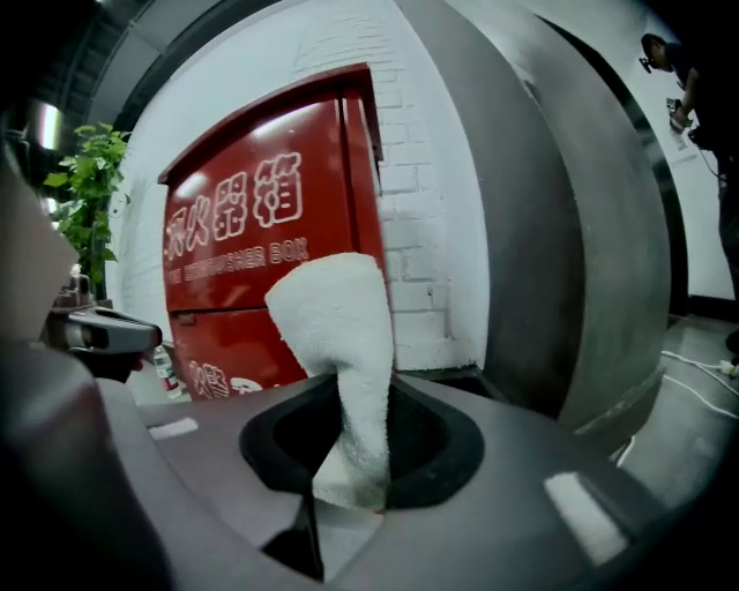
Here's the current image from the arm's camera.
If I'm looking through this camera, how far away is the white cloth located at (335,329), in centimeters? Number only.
8.1
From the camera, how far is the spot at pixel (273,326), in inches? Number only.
5.6
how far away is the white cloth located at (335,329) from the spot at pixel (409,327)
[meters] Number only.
0.304
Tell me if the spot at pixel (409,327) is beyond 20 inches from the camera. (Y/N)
N
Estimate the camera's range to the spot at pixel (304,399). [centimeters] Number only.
6.2
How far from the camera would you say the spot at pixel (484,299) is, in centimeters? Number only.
31.9
